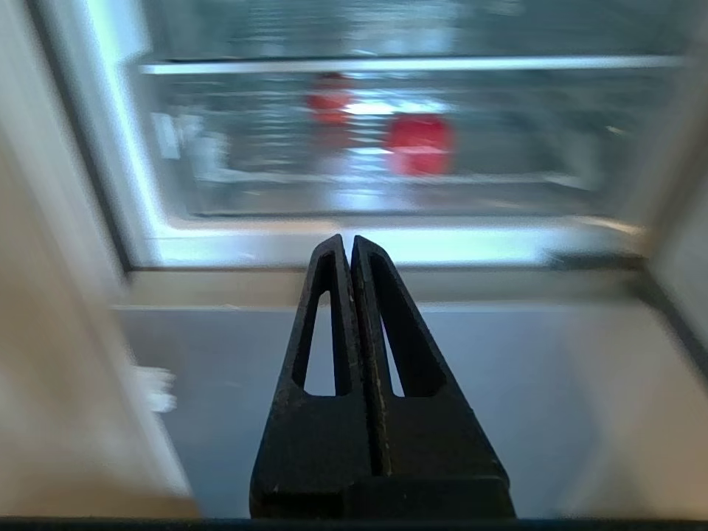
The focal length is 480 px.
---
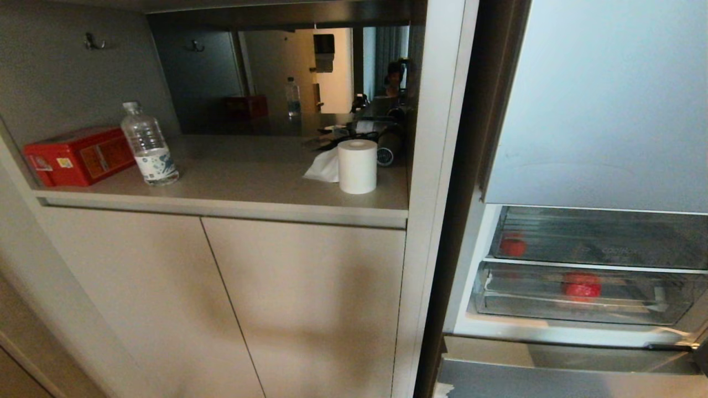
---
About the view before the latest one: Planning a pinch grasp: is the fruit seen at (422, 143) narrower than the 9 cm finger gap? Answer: yep
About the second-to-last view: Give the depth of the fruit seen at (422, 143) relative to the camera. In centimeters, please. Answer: around 50.7 cm
